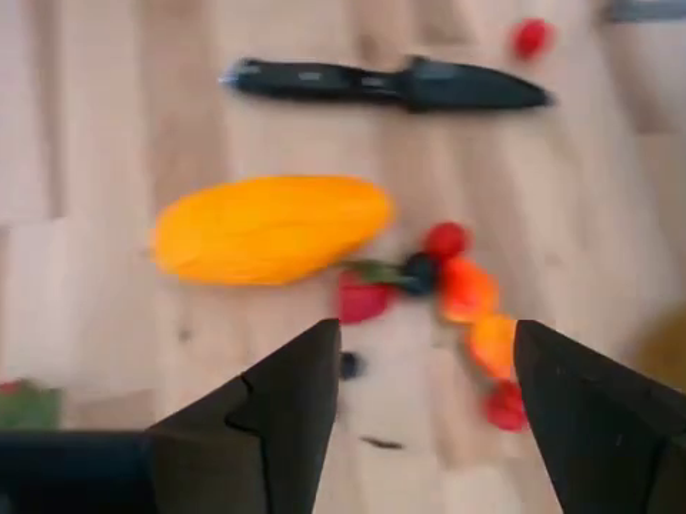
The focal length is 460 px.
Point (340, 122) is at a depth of 29.2 centimeters.
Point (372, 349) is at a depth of 25.8 centimeters.
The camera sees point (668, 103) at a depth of 30.9 centimeters.
